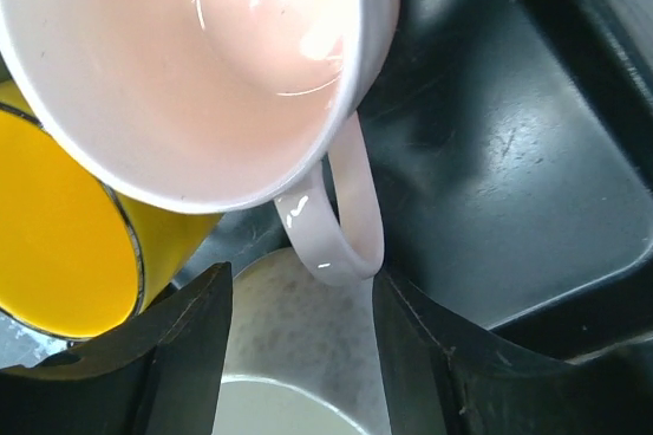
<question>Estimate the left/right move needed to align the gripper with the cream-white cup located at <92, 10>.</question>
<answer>Left by 6cm.</answer>
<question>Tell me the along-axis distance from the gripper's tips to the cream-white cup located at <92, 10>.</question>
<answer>4cm.</answer>
